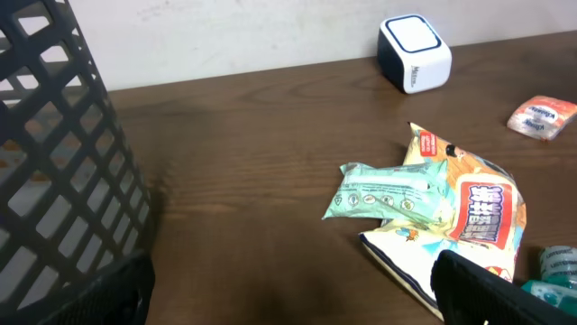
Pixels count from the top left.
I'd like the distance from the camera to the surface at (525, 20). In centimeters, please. 58.2 cm
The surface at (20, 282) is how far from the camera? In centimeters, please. 15.6 cm
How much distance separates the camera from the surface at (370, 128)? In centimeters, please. 43.4 cm
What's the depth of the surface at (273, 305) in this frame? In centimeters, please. 26.6 cm
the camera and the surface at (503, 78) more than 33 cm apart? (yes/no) yes
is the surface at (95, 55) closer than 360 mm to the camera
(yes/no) no
